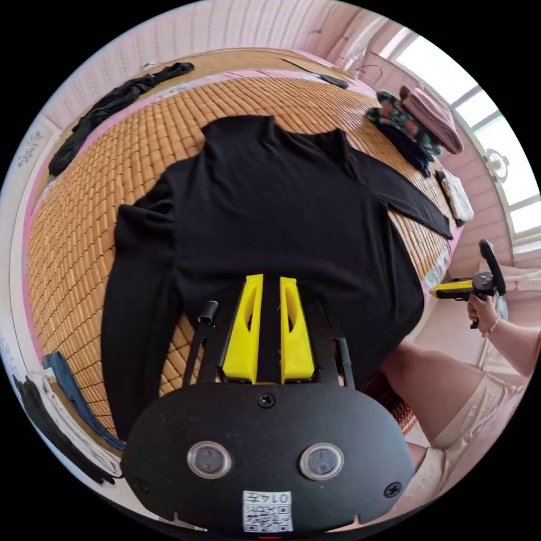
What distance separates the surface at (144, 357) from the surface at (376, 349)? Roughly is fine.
41 centimeters
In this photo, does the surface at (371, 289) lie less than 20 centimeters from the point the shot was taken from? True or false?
False
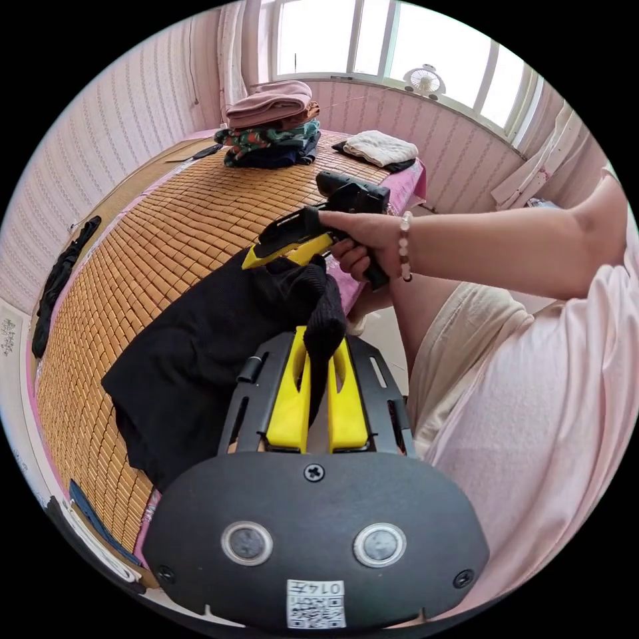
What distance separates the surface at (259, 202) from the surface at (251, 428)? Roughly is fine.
50 centimeters
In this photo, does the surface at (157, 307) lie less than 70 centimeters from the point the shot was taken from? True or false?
True
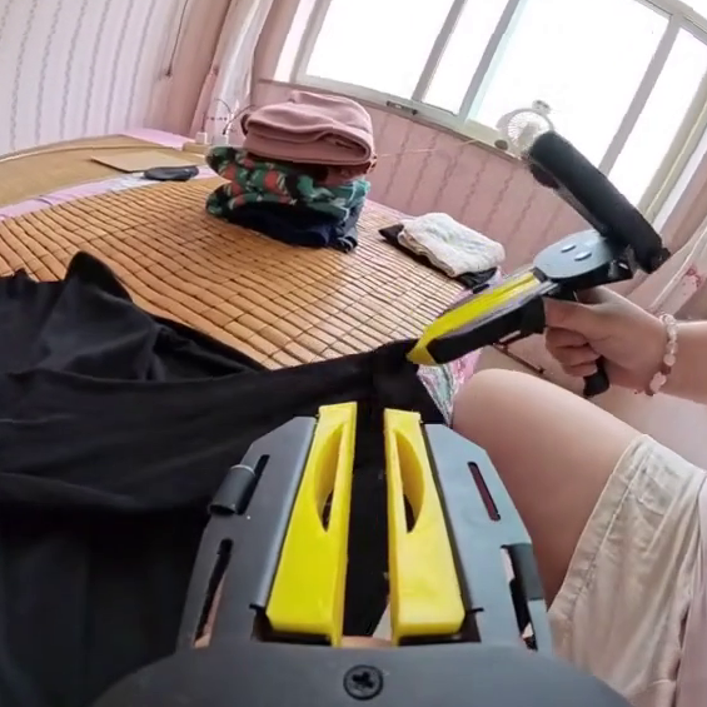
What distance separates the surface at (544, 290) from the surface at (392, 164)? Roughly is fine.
173 centimeters
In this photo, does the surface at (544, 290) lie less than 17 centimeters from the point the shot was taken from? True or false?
False
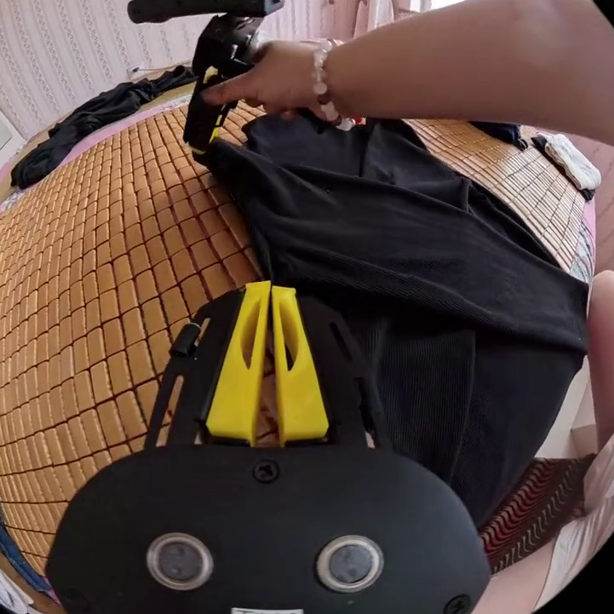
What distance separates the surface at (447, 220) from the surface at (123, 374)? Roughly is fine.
38 centimeters
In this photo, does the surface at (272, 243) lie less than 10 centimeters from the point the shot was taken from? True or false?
False
